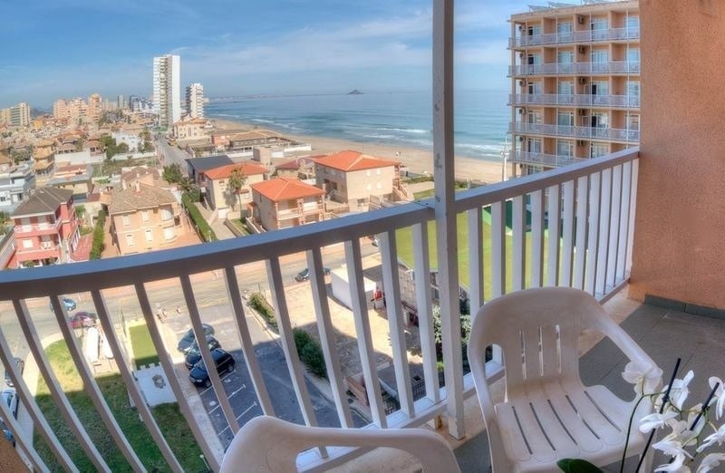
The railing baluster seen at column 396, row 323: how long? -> 2.4 ft
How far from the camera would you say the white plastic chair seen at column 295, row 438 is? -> 6.0 ft
